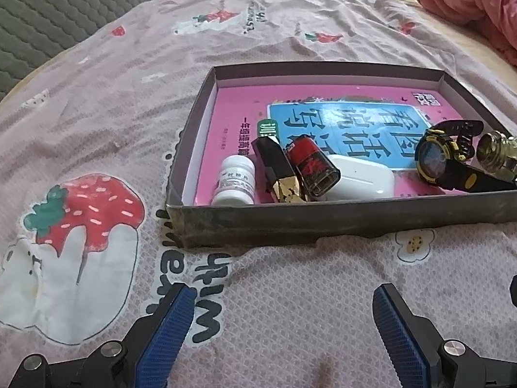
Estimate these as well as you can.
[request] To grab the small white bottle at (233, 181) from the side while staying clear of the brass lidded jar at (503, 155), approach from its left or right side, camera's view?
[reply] left
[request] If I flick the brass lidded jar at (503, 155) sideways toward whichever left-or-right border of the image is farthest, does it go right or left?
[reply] left
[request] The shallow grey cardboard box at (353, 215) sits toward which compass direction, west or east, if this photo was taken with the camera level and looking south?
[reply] west
